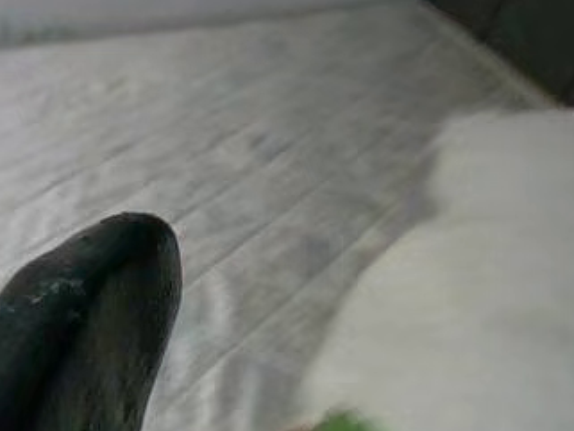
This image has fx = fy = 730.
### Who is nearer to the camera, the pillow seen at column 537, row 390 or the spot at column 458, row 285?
The pillow seen at column 537, row 390

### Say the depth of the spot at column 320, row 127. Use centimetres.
99.1 centimetres

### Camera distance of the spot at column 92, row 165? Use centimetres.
95.1 centimetres

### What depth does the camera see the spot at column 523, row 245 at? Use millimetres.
448 millimetres

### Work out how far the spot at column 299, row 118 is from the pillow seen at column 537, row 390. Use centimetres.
70.5 centimetres

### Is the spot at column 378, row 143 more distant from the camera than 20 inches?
Yes

